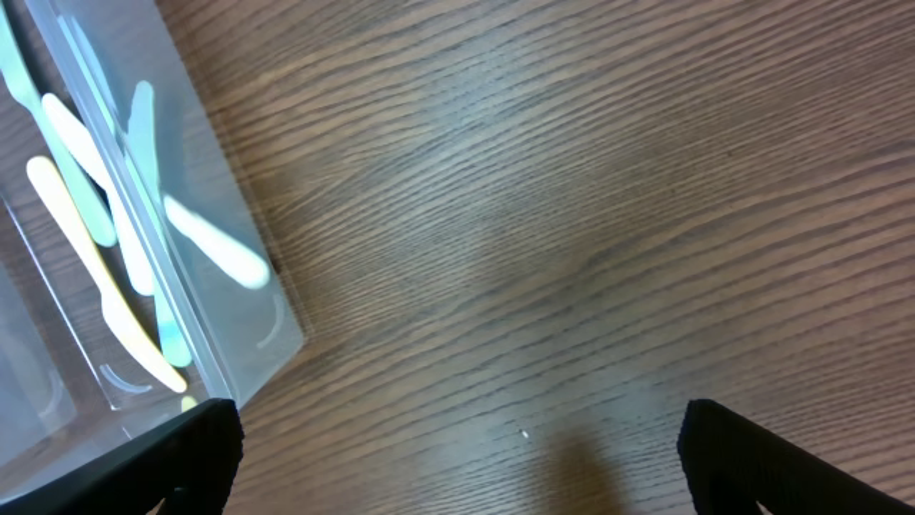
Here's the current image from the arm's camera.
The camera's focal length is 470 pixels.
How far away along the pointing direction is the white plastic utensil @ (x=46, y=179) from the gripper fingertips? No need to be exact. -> 21 centimeters
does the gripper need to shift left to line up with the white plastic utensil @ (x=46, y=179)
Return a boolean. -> True
